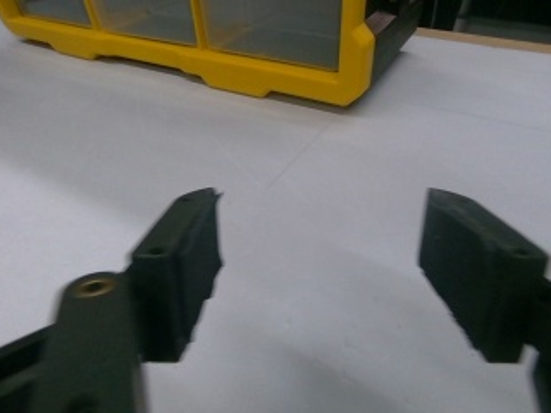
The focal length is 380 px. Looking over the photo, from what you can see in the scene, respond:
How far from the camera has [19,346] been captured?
0.07m

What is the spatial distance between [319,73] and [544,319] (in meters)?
0.21

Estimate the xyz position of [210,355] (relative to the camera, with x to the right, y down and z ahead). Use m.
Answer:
(-0.023, 0.053, 0.134)

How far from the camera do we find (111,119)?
271 millimetres

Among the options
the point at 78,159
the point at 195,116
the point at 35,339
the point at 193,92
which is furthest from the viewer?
the point at 193,92

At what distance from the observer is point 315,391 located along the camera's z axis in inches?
4.82

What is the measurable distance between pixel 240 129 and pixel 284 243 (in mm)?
109

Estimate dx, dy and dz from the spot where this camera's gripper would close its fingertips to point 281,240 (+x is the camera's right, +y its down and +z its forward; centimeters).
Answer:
(-1.0, 0.9, 6.3)

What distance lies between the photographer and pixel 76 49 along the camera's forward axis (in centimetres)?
35.9

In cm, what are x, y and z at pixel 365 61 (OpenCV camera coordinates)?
(5.6, -9.0, 22.7)

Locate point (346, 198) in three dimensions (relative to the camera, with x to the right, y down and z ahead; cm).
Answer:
(3.7, -0.4, 19.4)

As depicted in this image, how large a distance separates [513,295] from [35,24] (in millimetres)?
457

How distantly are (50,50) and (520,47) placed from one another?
19.12 inches

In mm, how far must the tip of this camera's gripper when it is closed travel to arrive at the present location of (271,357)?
53

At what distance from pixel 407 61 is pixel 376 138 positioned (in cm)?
14.0

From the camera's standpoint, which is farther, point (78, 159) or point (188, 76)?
point (188, 76)

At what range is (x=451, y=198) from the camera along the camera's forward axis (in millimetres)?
95

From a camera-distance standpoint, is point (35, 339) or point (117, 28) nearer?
point (35, 339)

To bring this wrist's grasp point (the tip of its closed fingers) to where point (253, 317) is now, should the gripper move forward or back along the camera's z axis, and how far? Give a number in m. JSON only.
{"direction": "forward", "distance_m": 0.033}

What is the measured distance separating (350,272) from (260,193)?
0.07 m

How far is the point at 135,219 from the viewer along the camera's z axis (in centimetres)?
19.0

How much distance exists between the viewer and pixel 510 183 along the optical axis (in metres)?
0.20

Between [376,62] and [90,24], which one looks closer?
[376,62]

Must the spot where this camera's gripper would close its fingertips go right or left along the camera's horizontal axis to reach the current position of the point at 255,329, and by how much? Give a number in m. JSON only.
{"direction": "left", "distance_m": 0.021}

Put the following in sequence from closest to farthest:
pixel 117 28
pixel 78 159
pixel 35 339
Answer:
pixel 35 339 < pixel 78 159 < pixel 117 28

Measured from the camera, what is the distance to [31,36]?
385 mm

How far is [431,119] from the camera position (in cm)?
25.1
